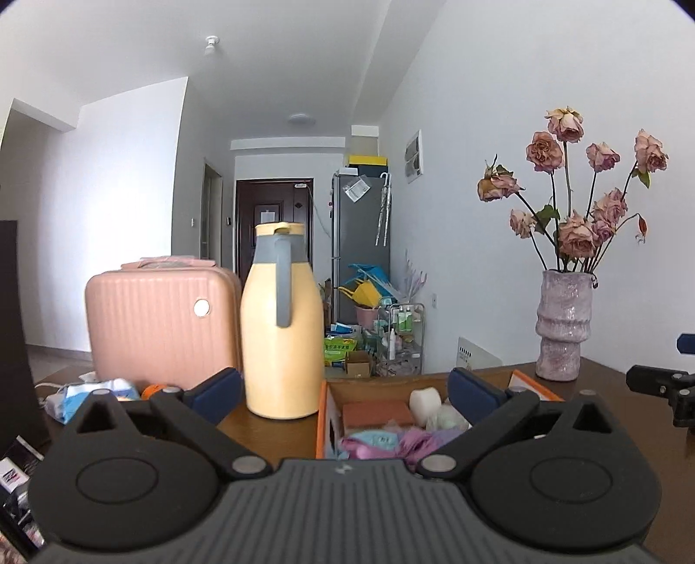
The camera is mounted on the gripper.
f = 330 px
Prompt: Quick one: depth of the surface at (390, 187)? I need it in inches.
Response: 117.9 inches from the camera.

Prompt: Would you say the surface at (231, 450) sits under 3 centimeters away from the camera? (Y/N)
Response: N

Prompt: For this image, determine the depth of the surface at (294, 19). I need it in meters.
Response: It's 1.658 meters away.

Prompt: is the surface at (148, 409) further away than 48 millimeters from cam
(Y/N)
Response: Y

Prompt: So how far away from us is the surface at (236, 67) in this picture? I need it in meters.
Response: Approximately 2.247 meters.

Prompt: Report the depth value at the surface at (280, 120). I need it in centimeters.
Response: It's about 356.6 centimeters away.

